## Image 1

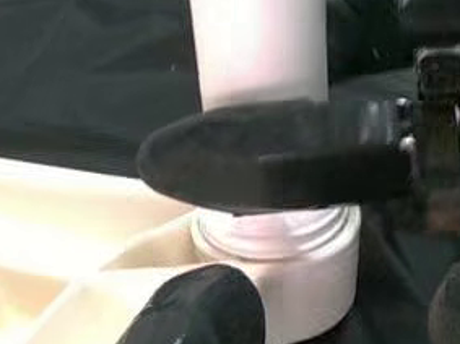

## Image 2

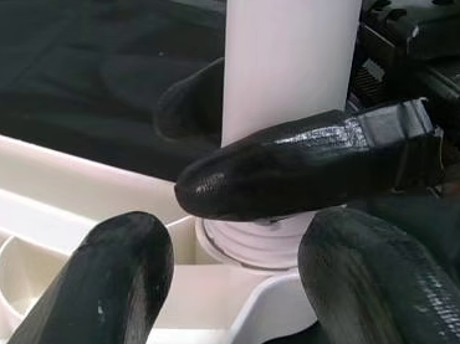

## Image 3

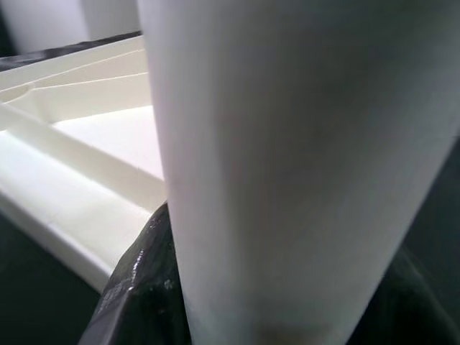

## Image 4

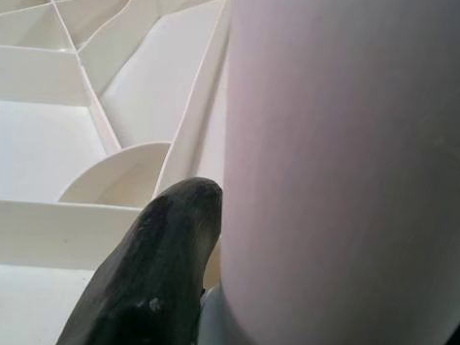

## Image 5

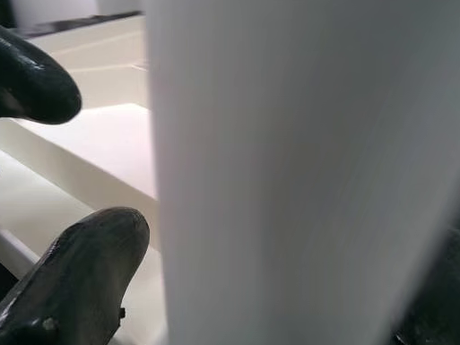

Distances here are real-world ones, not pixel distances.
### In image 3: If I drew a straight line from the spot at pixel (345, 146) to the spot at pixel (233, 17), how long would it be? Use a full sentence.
The vector from the spot at pixel (345, 146) to the spot at pixel (233, 17) has a length of 1.0 inches.

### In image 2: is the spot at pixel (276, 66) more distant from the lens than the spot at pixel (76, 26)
No.

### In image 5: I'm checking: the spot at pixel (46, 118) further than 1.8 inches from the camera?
Yes.

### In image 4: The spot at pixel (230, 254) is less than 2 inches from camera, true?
No.

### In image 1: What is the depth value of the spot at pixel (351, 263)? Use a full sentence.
Seen from the camera, the spot at pixel (351, 263) lies at a depth of 8.0 inches.

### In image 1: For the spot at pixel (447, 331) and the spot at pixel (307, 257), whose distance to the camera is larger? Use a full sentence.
Given the spot at pixel (447, 331) and the spot at pixel (307, 257), the farther one from the lens is the spot at pixel (307, 257).

